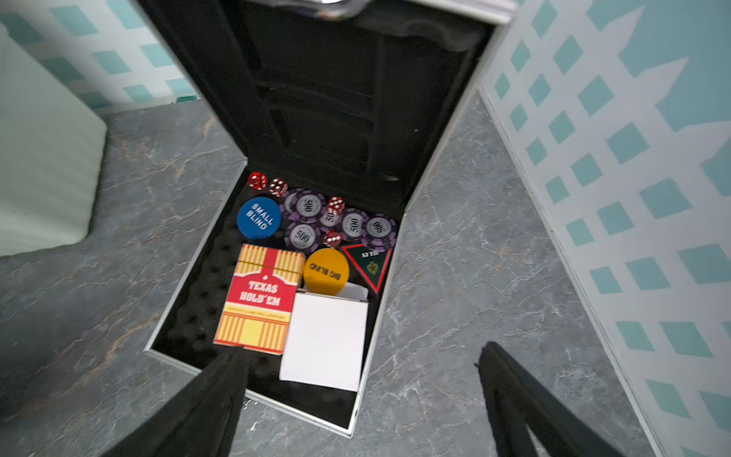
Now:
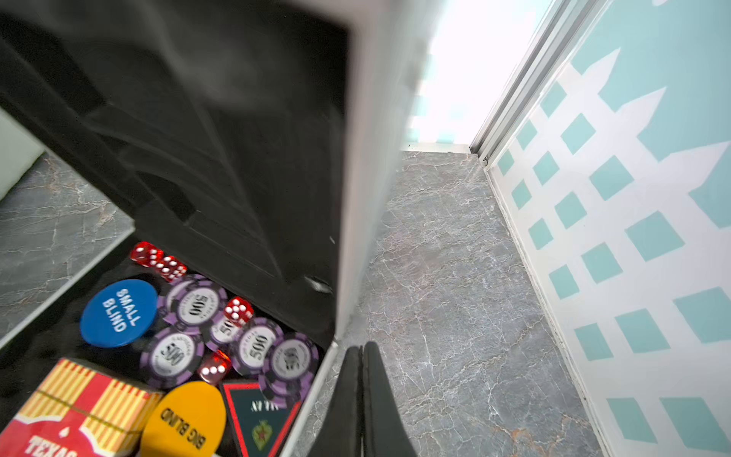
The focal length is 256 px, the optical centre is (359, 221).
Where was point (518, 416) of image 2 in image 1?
[501, 242]
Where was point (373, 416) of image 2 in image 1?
on the gripper
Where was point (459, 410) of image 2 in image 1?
[461, 245]
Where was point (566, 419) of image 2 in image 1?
[534, 238]
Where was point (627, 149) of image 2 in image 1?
[578, 26]
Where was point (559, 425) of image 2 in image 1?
[528, 242]
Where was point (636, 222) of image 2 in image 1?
[583, 87]
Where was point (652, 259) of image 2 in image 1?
[593, 113]
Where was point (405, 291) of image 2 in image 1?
hidden
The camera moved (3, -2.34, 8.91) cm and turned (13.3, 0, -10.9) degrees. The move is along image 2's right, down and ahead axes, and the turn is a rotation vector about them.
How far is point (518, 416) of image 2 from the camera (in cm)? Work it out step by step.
Match in image 1: (501, 242)
Lens distortion: small, but non-square pixels can throw off triangulation
Depth by eye ≈ 21.7 cm
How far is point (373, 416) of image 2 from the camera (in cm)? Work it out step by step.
Match in image 1: it moves with the camera, so can't triangulate
Depth by eye ≈ 6.4 cm
